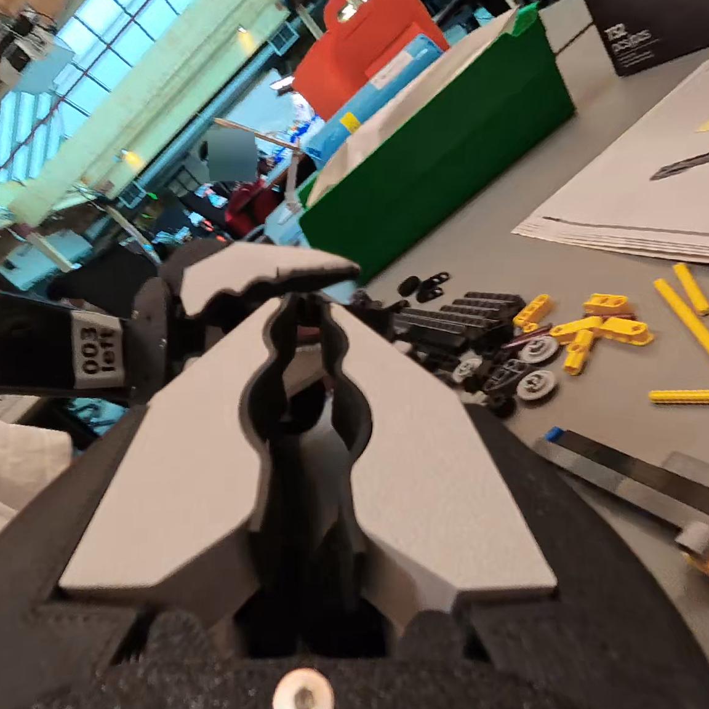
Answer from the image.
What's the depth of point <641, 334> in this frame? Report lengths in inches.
9.0 in
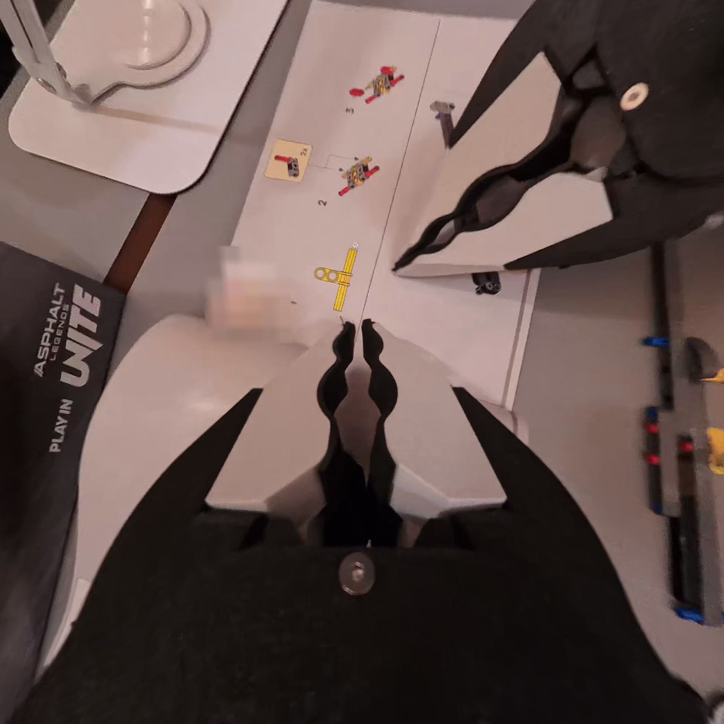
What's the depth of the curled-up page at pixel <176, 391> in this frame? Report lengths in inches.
5.7 in
